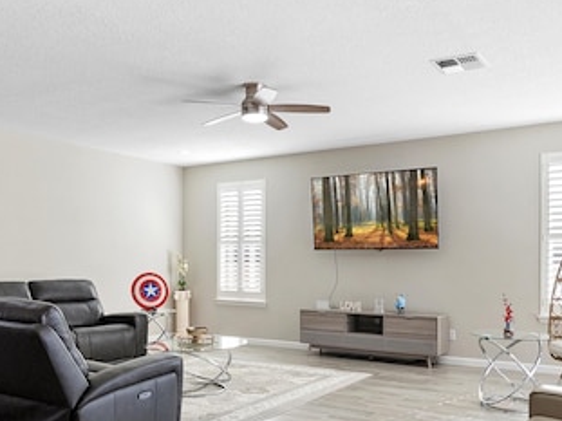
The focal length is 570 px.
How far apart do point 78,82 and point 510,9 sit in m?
3.32

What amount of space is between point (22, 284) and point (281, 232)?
3.46 m

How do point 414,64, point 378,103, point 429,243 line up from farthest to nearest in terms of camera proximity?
point 429,243 → point 378,103 → point 414,64

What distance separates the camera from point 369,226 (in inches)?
279

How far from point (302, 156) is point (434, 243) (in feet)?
7.42

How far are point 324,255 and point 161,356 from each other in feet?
14.6

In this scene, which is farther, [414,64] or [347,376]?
[347,376]

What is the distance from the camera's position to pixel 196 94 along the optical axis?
205 inches

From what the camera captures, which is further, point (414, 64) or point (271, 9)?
point (414, 64)

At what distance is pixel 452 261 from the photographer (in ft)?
21.9

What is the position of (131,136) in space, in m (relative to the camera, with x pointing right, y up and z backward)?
(-1.78, 0.86, -6.89)

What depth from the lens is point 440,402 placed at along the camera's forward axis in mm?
4731

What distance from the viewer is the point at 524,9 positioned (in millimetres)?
3474

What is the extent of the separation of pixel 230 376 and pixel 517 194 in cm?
367

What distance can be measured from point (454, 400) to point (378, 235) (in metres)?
2.60

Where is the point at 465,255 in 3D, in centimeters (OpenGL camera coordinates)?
(212, -53, -660)

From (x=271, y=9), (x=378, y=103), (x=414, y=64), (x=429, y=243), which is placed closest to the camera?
(x=271, y=9)

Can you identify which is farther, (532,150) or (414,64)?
(532,150)

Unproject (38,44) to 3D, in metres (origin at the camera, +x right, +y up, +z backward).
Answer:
(-1.65, 1.12, -4.02)

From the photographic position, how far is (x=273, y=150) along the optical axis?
773 cm

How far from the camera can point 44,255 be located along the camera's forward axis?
6.88 meters

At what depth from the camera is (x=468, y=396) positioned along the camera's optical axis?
4.92m

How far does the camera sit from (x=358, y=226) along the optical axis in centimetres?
716
